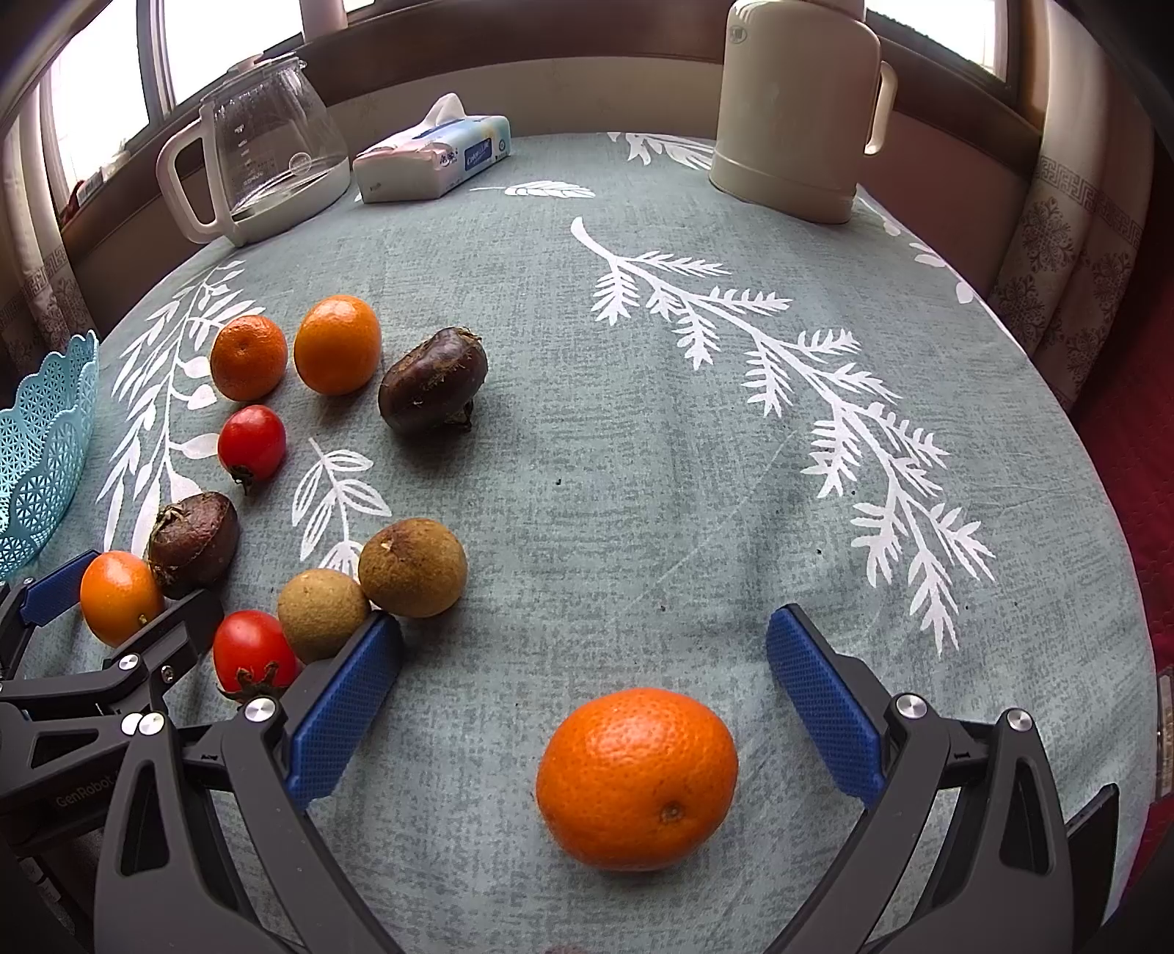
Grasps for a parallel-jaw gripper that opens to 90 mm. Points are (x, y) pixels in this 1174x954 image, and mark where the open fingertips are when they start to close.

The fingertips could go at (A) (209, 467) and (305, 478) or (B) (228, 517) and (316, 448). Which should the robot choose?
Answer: A

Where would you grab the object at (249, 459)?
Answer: [[222, 488], [304, 423]]

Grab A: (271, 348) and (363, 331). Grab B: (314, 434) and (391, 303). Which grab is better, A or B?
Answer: B

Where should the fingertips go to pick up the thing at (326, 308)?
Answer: [[284, 398], [406, 326]]

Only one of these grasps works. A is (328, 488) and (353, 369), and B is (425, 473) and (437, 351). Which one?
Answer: B

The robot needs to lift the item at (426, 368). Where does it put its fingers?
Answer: [[360, 437], [522, 370]]

